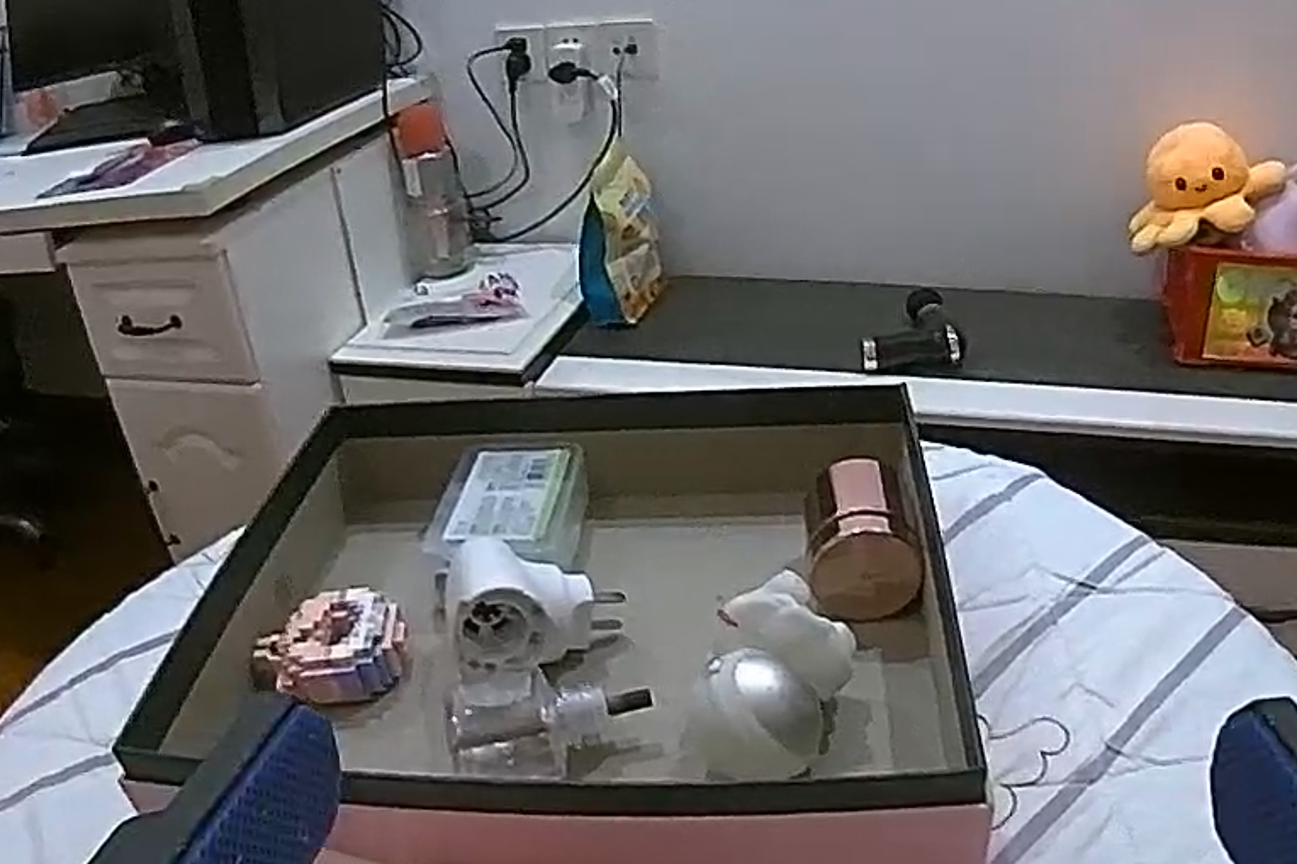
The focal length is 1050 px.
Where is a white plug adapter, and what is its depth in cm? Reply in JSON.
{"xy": [506, 591], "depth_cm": 35.9}
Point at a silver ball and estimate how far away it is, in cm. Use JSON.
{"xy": [761, 710], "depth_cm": 32.1}
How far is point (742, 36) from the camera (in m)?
1.388
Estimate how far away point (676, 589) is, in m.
0.437
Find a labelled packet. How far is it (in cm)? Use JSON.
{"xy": [515, 498], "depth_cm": 44.6}
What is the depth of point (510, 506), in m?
0.440
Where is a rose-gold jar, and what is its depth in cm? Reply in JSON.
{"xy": [871, 540], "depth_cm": 39.6}
